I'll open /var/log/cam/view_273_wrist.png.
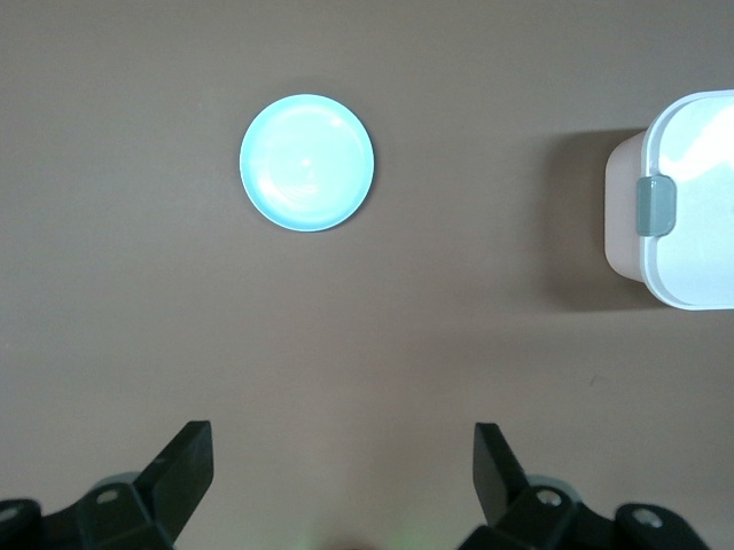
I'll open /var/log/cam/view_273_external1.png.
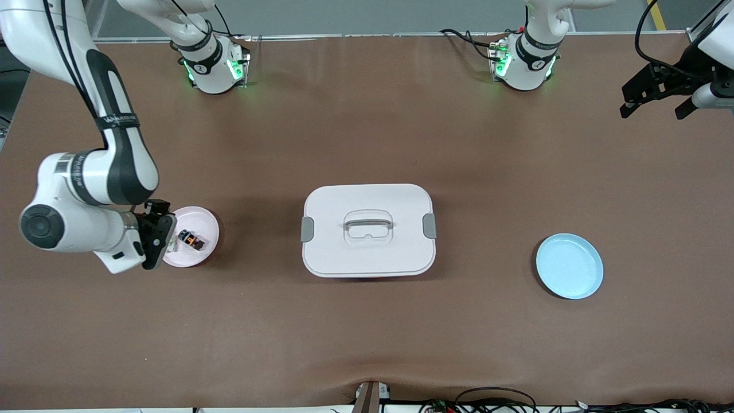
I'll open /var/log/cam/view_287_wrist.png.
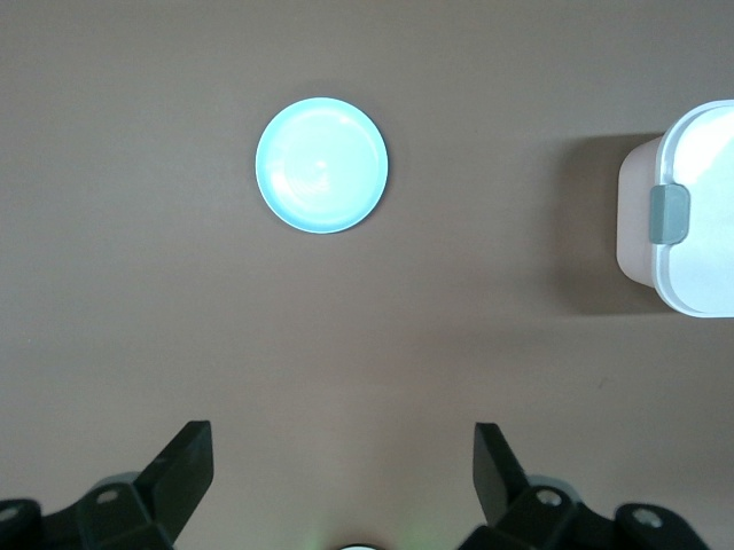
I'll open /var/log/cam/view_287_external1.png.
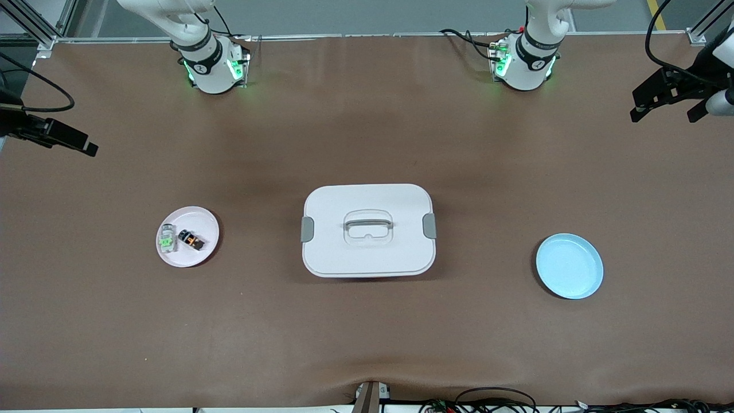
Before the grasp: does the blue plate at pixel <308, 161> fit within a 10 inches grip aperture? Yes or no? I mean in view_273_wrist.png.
yes
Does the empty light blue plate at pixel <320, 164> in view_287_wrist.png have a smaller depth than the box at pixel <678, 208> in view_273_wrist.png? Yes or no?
no
